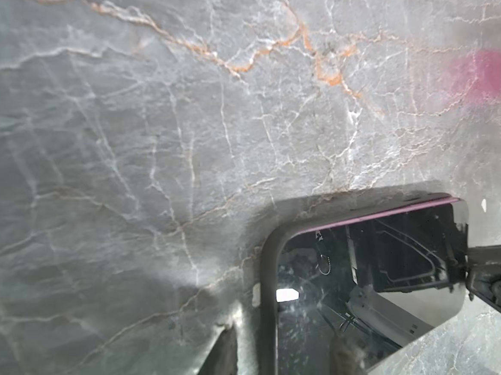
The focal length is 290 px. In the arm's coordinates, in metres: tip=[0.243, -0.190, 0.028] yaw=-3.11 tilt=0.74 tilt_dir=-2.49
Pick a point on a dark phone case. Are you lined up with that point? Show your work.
Dark phone case: at (266, 326)
Spot straight below the gripper: (247, 316)
Gap right in the picture ≈ 0.006 m
Gap up in the picture ≈ -0.002 m
Picture right, in the arm's axes = (cos(yaw), sin(yaw)) = (cos(-3.11), sin(-3.11)) = (-1.000, -0.032)
Picture up, in the arm's axes = (-sin(yaw), cos(yaw)) = (0.032, -1.000)
Move = gap right · picture right + gap up · picture up = 0.006 · (-1.000, -0.032) + (-0.002) · (0.032, -1.000) = (-0.006, 0.002) m
Goal = tip + move = (0.243, -0.190) + (-0.006, 0.002) = (0.237, -0.188) m
Length of the move = √((-0.006)² + 0.002²) = 0.006 m
Lined up (within 0.02 m)? 0.006 < 0.02, so yes
